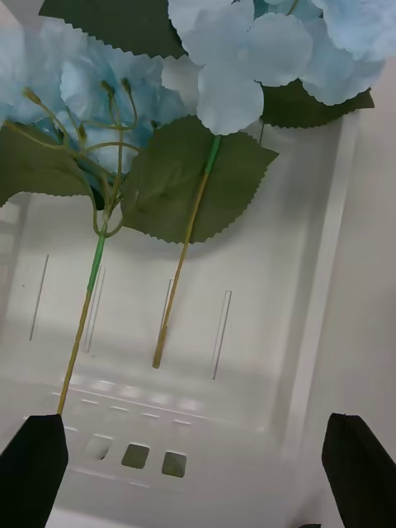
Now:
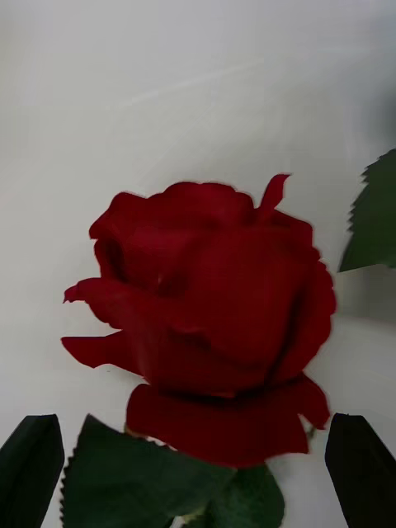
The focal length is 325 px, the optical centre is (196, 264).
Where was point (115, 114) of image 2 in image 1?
out of view
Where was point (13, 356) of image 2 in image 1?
[353, 336]
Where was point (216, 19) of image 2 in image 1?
out of view
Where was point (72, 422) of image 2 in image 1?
[381, 375]
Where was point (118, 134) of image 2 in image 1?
out of view
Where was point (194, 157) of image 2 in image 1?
out of view
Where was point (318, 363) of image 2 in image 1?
out of view
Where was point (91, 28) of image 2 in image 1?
out of view
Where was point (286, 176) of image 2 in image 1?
out of view
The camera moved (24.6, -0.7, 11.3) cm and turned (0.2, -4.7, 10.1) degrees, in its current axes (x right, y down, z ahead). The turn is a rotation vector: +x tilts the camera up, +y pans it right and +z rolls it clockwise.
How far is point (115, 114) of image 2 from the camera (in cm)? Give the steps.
Match in image 1: out of view, so can't triangulate
Depth by eye ~ 14.5 cm
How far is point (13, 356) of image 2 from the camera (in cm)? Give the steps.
Match in image 1: (353, 336)
Lens distortion: small
Without the rotation = (353, 336) rotated by (-0.2, 4.7, -10.1) degrees = (398, 308)
Parallax in x = 398 - 13 = 385 px
Pixels from centre = 398 - 196 = 202 px
Depth = (focal length * move right - pixels from centre * move ahead) / parallax = (325 * 24.6 - 202 * 11.3) / 385 = (7995 - 2282.6) / 385 = 5712.4 / 385 = 14.8 cm
